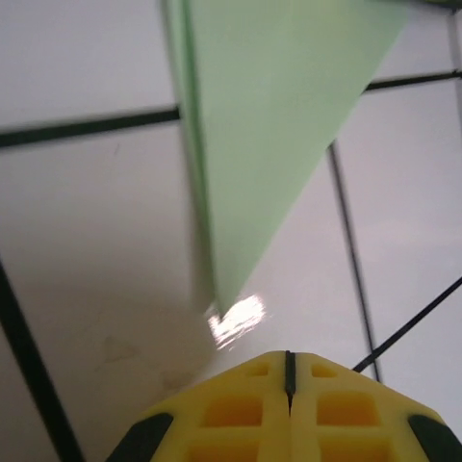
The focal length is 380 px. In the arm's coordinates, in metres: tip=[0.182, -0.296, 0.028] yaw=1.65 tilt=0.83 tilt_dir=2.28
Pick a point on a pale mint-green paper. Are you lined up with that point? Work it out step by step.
Pale mint-green paper: pixel (272, 72)
Spot straight below the gripper: (240, 350)
Gap right in the picture ~ 0.011 m
Gap up in the picture ~ 0.082 m
Picture right, in the arm's axes = (cos(yaw), sin(yaw)) = (cos(1.65), sin(1.65)) = (-0.079, 0.997)
Picture up, in the arm's axes = (-sin(yaw), cos(yaw)) = (-0.997, -0.079)
Move = gap right * picture right + gap up * picture up = 0.011 * (-0.079, 0.997) + 0.082 * (-0.997, -0.079) = (-0.083, 0.004) m
Goal = tip + move = (0.182, -0.296) + (-0.083, 0.004) = (0.099, -0.292) m
Length of the move = sqrt((-0.083)**2 + 0.004**2) = 0.083 m
Lined up (within 0.02 m)? 0.083 >= 0.02, so no
